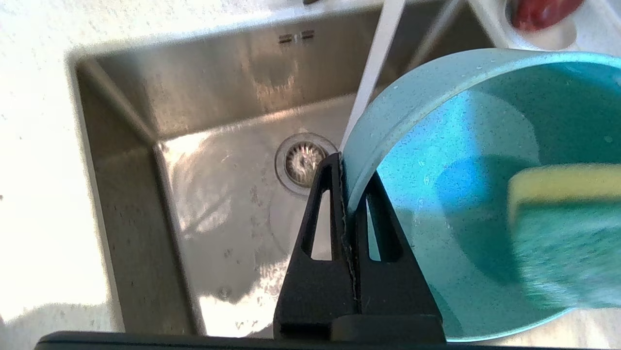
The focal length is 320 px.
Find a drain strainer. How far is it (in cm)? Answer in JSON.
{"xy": [304, 148], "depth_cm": 54.2}
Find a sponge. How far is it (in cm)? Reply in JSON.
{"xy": [572, 278], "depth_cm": 12.6}
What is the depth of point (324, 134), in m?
0.553
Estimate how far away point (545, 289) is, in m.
0.132
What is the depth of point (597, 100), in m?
0.120
